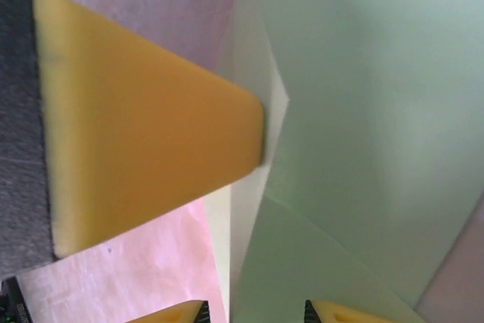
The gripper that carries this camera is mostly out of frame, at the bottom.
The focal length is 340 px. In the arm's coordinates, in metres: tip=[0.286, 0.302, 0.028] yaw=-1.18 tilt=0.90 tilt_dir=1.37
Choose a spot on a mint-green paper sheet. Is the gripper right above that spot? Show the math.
Mint-green paper sheet: pixel (405, 74)
Spot straight below the gripper: (296, 303)
Offset right in the image ≈ 0.034 m
Offset up in the image ≈ 0.063 m
Image right, in the arm's axes = (cos(yaw), sin(yaw)) = (cos(-1.18), sin(-1.18)) = (0.381, -0.925)
Image up, in the arm's axes = (-sin(yaw), cos(yaw)) = (0.925, 0.381)
Move = offset right · image right + offset up · image up = 0.034 · (0.381, -0.925) + 0.063 · (0.925, 0.381) = (0.071, -0.007) m
Goal = tip + move = (0.286, 0.302) + (0.071, -0.007) = (0.357, 0.295) m
Length of the move = √(0.071² + (-0.007)²) = 0.071 m
Lined up (within 0.02 m)? 0.071 ≥ 0.02, so no
